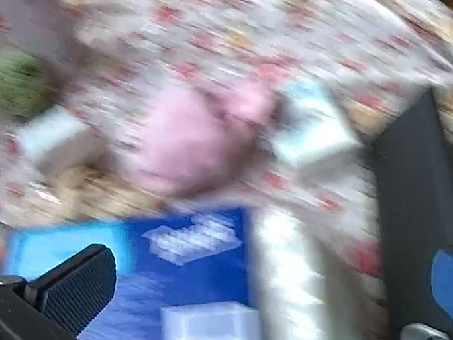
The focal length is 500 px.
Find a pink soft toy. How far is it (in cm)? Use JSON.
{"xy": [197, 134], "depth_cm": 32.2}
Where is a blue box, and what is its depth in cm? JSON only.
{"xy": [181, 314], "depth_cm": 22.6}
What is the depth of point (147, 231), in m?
0.260
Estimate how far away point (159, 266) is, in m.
0.244
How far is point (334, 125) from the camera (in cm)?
33.9
